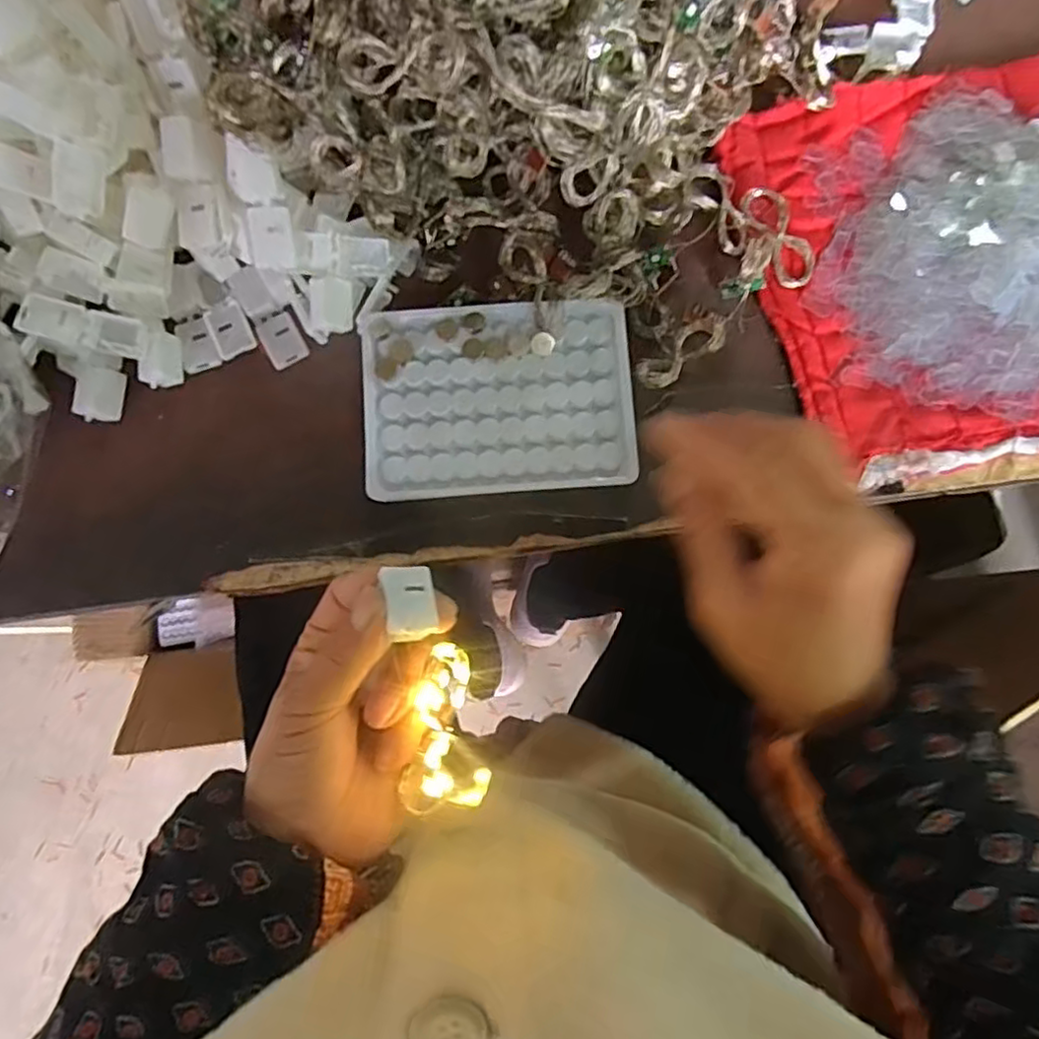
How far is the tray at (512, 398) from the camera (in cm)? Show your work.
Edges: (363, 400), (634, 400)
True size ≈ 13.3 cm
Apparent size = 634 - 363 = 271 px
Focal length ≈ 660 px
Distance from the camera = focal length × true size / apparent size = 660 × 13.3 / 271 = 32.4 cm
